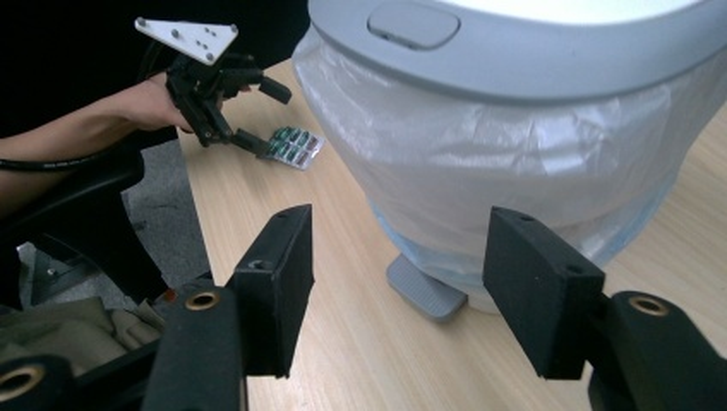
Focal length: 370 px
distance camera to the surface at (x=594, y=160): 12cm
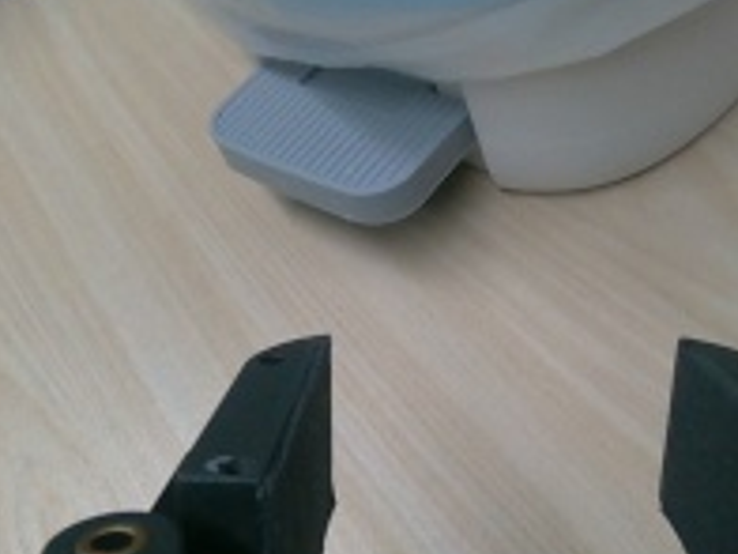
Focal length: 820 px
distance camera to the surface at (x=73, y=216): 26cm
